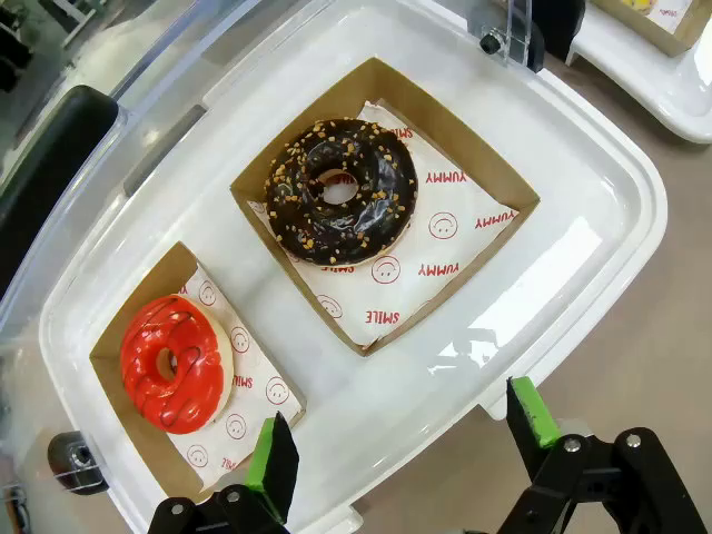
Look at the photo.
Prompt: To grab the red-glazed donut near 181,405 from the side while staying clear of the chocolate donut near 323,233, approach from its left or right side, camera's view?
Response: left

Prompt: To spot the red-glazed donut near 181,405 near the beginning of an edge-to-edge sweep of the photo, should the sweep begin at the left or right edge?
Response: left

